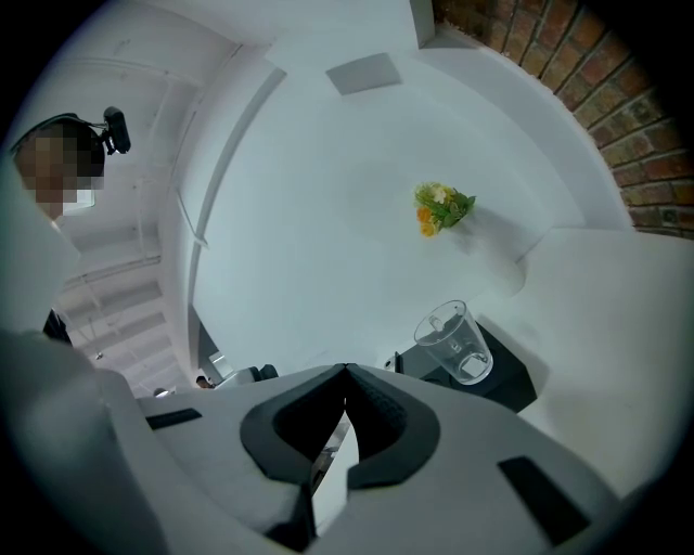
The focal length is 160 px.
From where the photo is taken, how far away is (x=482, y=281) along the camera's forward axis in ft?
1.408

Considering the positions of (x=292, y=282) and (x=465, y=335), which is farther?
(x=292, y=282)

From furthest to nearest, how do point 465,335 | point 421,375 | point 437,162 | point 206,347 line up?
1. point 206,347
2. point 437,162
3. point 421,375
4. point 465,335

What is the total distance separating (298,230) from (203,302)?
1.424 meters

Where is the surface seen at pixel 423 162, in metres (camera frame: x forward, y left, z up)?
(0.417, -0.237, 0.364)

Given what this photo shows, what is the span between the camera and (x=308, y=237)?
64.1 centimetres

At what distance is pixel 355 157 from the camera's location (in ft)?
1.628

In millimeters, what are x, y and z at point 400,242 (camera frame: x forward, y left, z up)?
(508, -173, 120)

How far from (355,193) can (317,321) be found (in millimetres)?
550

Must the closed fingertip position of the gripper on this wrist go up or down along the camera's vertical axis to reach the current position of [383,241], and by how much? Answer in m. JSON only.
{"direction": "up", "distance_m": 0.180}

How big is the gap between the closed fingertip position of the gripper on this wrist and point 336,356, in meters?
0.691

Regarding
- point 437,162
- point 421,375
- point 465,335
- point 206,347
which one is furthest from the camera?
point 206,347

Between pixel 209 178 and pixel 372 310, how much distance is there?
1260mm

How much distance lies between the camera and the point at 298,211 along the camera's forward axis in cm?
63.1

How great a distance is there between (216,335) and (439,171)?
2023 millimetres

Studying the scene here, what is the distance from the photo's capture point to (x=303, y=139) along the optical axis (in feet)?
1.805

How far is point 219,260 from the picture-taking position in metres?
0.969

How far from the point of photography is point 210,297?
3.825ft

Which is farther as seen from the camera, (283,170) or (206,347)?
(206,347)

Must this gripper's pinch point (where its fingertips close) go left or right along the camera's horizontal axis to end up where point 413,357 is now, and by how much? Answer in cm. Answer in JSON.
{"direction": "right", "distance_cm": 15.9}

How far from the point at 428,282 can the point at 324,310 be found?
42.6 cm

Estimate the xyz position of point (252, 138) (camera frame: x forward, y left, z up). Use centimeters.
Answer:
(65.0, 51.6, 76.7)

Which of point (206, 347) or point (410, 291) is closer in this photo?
point (410, 291)

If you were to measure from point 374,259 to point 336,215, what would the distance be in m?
0.213

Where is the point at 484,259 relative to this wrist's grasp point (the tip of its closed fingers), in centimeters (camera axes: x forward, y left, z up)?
(23.0, -34.8, 10.2)

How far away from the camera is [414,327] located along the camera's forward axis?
1.816 ft

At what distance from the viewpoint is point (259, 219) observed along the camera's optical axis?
2.395 feet
